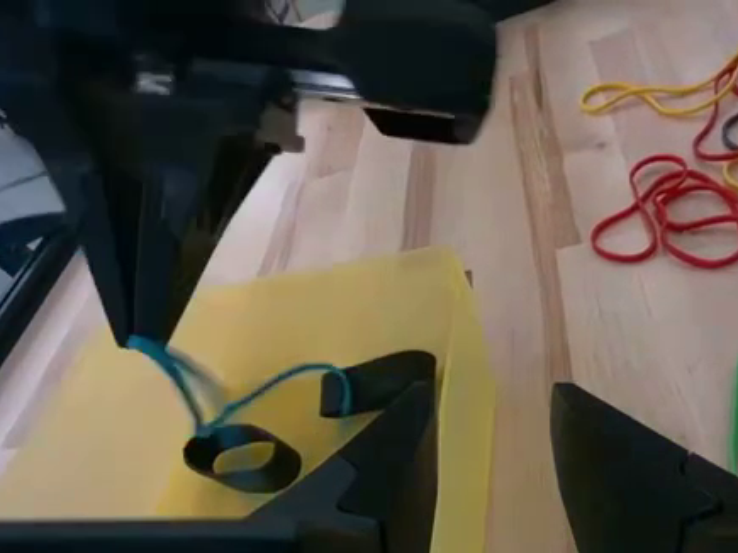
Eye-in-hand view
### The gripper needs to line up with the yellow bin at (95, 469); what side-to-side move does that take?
Approximately 16.5 centimeters left.

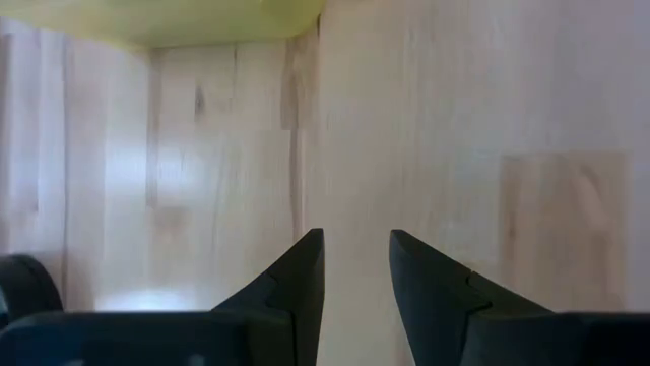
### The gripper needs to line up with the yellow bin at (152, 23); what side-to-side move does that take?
Approximately 10.3 centimeters left.

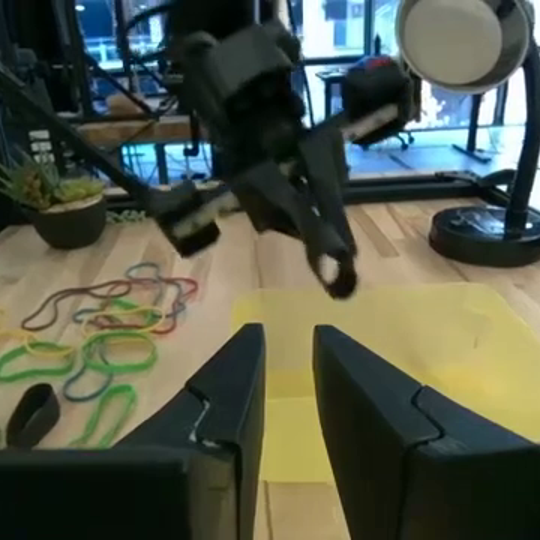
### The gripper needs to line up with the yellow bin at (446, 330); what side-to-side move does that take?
Approximately 13.3 centimeters right.

